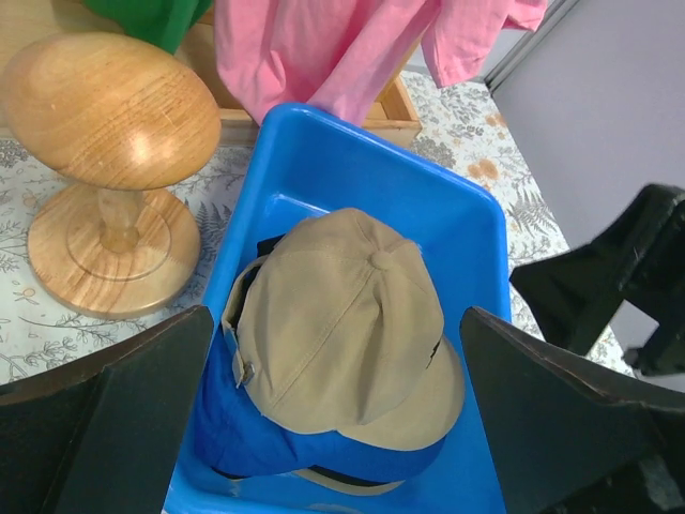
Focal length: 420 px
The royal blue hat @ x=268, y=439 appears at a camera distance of 33.5 centimeters.
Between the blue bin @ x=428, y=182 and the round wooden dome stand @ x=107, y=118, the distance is 36.7 centimeters.
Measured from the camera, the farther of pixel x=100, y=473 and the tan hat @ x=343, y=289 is the tan hat @ x=343, y=289.
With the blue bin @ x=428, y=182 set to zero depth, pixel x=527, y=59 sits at 36.3 centimeters.
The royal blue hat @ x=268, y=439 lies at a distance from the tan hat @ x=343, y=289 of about 14.5 centimeters.
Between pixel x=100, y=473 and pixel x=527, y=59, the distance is 102.0 centimeters.
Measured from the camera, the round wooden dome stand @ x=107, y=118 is 23.0 centimeters away.
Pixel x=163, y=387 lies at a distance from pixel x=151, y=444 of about 1.4 centimeters.
